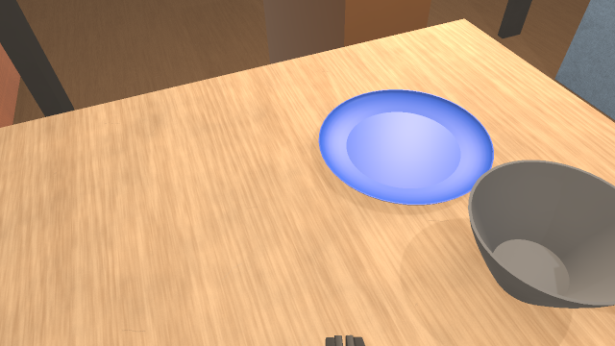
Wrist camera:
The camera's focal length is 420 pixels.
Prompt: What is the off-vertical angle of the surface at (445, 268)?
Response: Approximately 90 degrees

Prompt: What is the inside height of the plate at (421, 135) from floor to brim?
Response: Approximately 0.011 m

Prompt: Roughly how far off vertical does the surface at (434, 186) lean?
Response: Approximately 80 degrees

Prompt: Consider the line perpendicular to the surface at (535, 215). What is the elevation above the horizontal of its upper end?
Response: Approximately 28 degrees

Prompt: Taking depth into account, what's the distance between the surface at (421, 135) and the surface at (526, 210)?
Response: Approximately 0.140 m

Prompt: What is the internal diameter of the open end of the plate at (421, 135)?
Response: Approximately 0.173 m

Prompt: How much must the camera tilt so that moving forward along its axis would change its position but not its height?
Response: Approximately 46 degrees

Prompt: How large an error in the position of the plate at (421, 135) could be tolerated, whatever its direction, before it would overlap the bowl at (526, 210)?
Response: Approximately 0.039 m

